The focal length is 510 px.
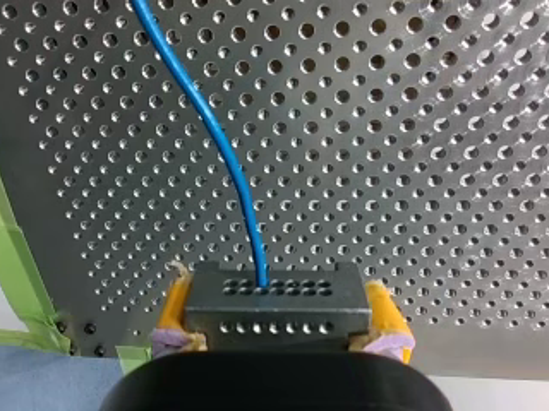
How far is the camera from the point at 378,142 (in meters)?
0.334

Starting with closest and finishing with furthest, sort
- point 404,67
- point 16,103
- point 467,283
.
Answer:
1. point 404,67
2. point 16,103
3. point 467,283

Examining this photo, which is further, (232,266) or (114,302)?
(114,302)

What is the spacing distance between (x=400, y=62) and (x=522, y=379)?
0.989ft

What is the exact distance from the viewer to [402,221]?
0.365 meters

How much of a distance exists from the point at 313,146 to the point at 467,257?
0.465 feet

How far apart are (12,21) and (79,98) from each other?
5.8 cm

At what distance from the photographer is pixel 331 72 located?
0.312m

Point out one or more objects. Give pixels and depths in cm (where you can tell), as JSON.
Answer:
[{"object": "perforated table", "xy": [462, 129], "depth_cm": 32.2}, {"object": "blue cable", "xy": [206, 120]}, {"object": "dark grey connector", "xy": [275, 310]}]

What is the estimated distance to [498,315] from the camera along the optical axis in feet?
1.323

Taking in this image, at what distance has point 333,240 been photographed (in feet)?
1.261

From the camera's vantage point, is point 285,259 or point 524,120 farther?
point 285,259

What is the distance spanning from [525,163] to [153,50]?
24.3 centimetres

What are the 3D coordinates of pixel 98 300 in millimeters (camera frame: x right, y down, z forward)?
(-154, 84, 451)

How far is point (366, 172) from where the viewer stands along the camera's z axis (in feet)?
1.138

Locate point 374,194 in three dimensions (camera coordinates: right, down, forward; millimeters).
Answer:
(69, -8, 356)

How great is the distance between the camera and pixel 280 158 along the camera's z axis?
352 millimetres

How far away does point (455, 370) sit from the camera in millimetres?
443
